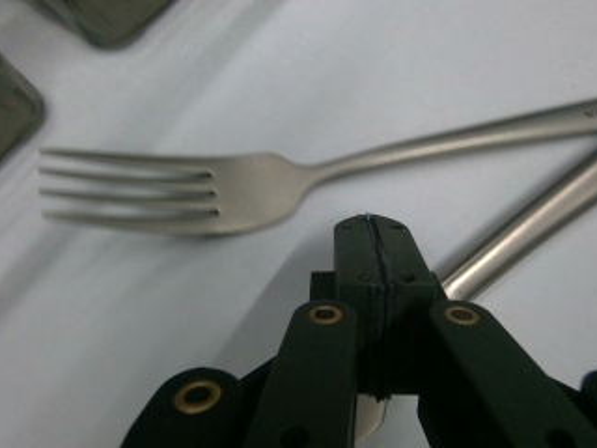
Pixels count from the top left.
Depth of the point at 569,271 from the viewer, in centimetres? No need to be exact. 11 cm.
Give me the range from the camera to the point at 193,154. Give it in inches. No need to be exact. 5 in.
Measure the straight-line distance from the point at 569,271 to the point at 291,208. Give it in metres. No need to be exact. 0.08 m.
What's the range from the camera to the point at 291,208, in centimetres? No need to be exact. 12 cm.
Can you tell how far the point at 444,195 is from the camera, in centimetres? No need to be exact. 12 cm.
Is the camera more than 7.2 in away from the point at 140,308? Nope.
